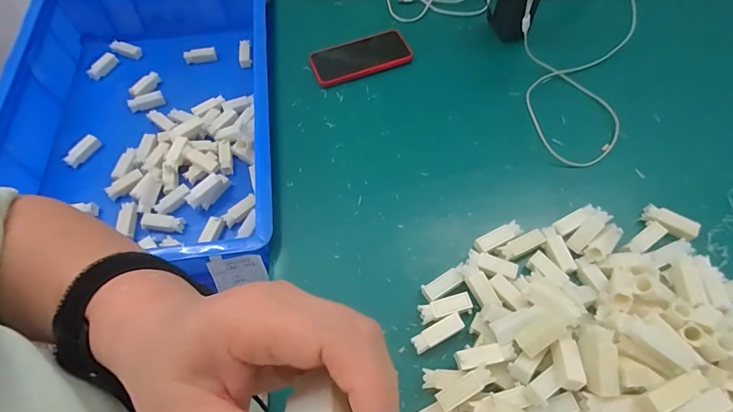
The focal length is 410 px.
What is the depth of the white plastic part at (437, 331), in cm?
47.1
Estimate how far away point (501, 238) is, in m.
0.524
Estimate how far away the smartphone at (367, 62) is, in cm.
70.6
